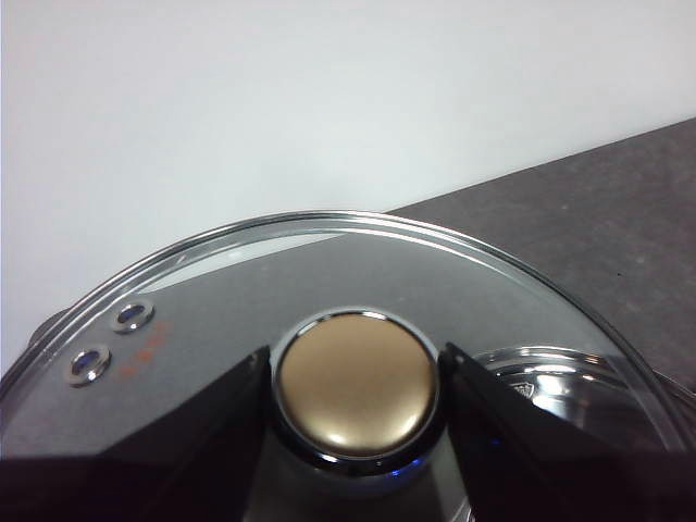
What's the straight distance from the surface at <196, 200> over to the surface at <562, 225>, in cm? -> 55.5 cm
Judging from the image, how far is the surface at <506, 111> from the surface at <111, 82>, in cm? -> 57.9 cm
How far does the surface at <111, 82> lie from the point of view of this shot, in cm? -> 61.9 cm
Any idea how far the surface at <234, 502> is from the surface at <301, 488>, in cm? -> 1.9 cm
I want to know how far the surface at <301, 488> is from the camera. Answer in cm. -> 11.3 cm
At what distance from the camera does the surface at <234, 502> appear, in cm? -> 9.8 cm
